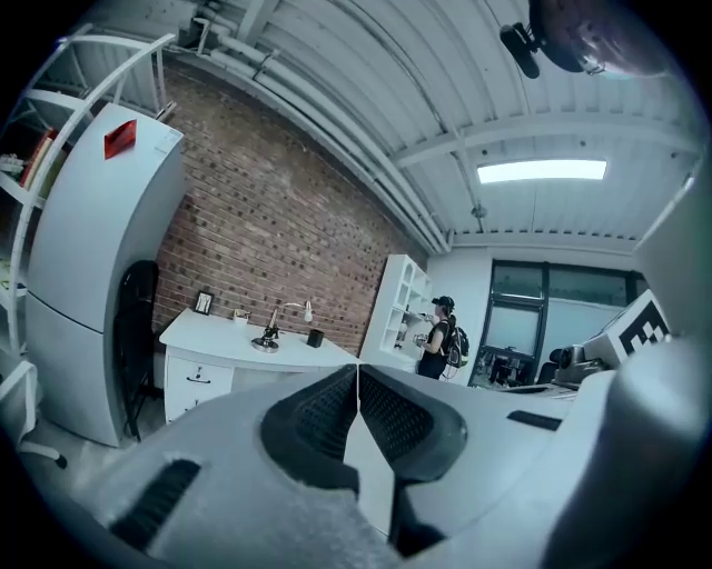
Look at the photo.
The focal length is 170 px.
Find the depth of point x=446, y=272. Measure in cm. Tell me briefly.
From the lens, point x=446, y=272 is about 284 cm away.
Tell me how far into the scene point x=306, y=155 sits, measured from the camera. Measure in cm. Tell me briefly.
Point x=306, y=155 sits 131 cm from the camera.
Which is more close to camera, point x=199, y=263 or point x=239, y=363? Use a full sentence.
Of point x=239, y=363 and point x=199, y=263, the one nearer the lens is point x=239, y=363.
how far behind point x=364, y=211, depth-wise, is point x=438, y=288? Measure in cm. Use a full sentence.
Behind point x=364, y=211, at a greater camera distance, sits point x=438, y=288, by 99 cm.
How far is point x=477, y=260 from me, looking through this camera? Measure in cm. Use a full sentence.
The distance from the camera to point x=477, y=260 comes out to 254 cm.
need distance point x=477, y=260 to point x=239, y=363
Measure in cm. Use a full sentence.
In the real scene, point x=477, y=260 and point x=239, y=363 are separated by 335 cm, point to point.
